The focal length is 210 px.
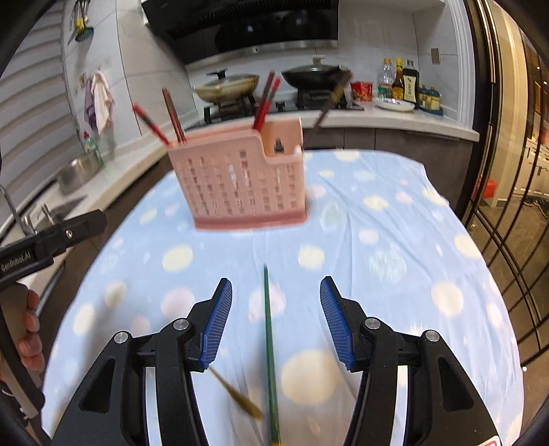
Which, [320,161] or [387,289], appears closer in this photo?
[387,289]

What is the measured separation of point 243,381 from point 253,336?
4.9 centimetres

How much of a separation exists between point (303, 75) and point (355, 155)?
524mm

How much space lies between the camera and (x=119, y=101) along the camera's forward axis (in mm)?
602

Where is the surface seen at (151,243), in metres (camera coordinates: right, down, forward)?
(-0.216, 0.022, 0.325)

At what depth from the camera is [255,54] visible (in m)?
0.902

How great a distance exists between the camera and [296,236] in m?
0.296

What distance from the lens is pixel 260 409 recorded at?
0.136 meters

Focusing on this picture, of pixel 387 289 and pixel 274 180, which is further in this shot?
pixel 274 180

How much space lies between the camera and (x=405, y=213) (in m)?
0.302

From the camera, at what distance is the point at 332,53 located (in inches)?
33.78

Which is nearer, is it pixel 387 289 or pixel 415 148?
pixel 387 289

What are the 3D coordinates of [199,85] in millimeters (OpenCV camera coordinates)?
(-478, -911, 1042)

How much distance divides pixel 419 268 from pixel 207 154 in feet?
0.993

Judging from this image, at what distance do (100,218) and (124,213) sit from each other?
20.85 inches

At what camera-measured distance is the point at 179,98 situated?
0.963 m

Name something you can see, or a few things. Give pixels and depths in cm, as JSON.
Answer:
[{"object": "gold-brown utensil handle", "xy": [236, 395], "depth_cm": 14.8}, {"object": "green chopstick", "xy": [267, 329], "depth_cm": 19.8}, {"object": "pink perforated holder", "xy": [240, 178], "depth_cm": 26.9}]

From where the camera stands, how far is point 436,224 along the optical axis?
273 millimetres
